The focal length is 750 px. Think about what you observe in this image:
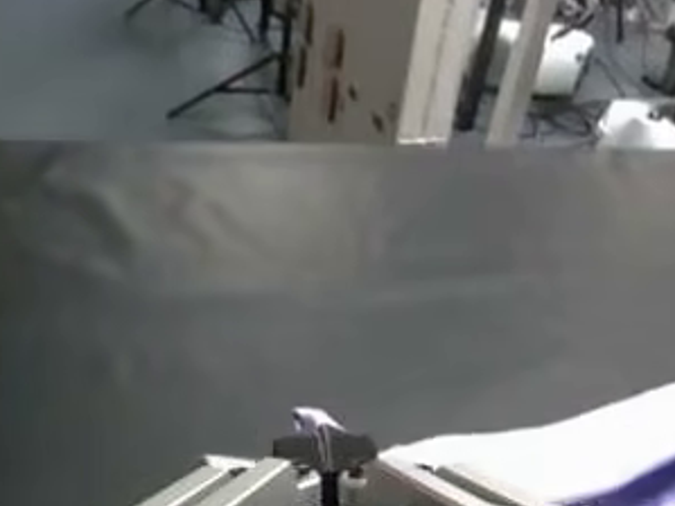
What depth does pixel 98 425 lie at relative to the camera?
0.332 meters

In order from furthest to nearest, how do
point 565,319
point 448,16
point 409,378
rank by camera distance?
point 448,16
point 565,319
point 409,378

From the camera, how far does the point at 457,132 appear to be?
265.6 cm

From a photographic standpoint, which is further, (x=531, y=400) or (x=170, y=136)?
(x=170, y=136)

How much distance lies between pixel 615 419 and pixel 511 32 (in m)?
2.743

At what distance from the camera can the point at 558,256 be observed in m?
0.512

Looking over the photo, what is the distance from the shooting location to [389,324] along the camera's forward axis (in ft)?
1.394

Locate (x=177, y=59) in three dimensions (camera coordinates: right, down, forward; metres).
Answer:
(-0.630, -0.753, 2.881)

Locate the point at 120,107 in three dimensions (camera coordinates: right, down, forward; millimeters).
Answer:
(-736, -492, 2478)

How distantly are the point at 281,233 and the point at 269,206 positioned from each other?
0.106 ft

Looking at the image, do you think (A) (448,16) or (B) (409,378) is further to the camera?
(A) (448,16)

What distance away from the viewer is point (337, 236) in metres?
0.492

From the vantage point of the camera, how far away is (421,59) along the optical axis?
1.343m

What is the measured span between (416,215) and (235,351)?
195mm

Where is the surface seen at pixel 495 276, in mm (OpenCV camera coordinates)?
(100, 15, 480)

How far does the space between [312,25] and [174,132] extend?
2.399ft

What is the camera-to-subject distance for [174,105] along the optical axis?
2.546 metres

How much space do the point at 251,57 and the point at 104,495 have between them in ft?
9.406

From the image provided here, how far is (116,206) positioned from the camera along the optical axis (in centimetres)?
47.9

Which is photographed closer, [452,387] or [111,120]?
[452,387]

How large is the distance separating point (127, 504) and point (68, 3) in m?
3.375

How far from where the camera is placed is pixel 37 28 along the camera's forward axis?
9.745 ft

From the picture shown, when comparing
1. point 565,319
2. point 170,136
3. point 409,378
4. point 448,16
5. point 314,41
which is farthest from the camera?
point 170,136
